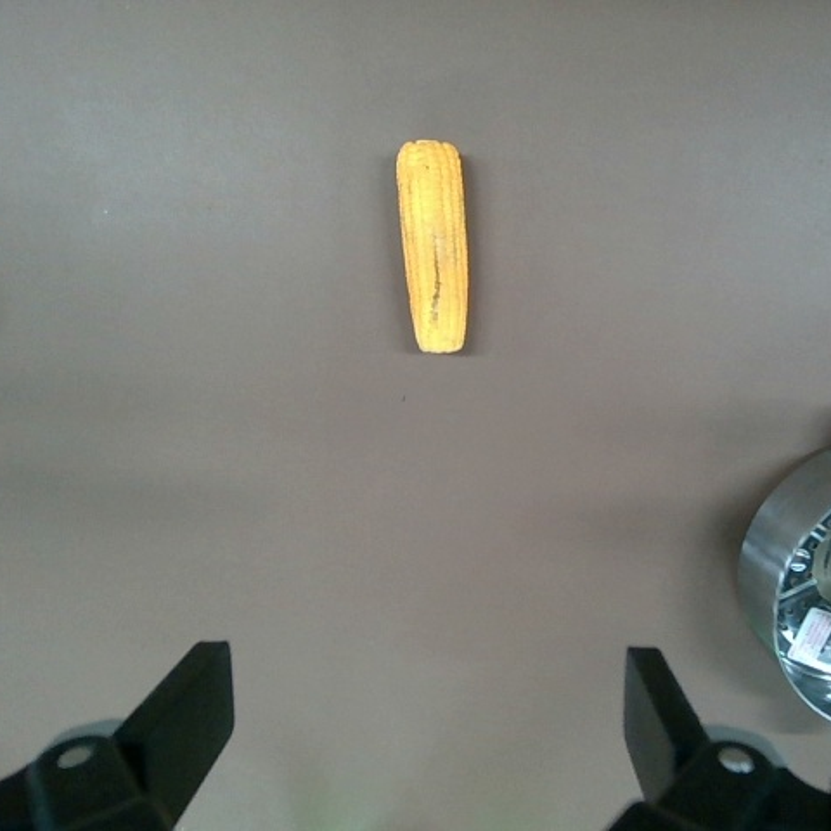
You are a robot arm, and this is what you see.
Input: How much is the width of the corn?
Output: 4.8 cm
Input: Depth of the corn from the viewer?
Output: 48.6 cm
Input: Estimate the physical length of the corn from the picture.
Output: 15.4 cm
